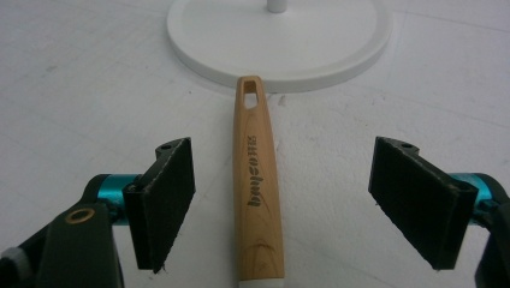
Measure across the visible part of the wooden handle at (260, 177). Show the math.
Physical span ≈ 2.2 cm
Opposite edges: (233, 179), (276, 176)
Span in pixels = sqrt((276 - 233)^2 + (179 - 176)^2) = 43 px
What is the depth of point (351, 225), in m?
0.137
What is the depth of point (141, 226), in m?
0.065
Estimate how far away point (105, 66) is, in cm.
22.2
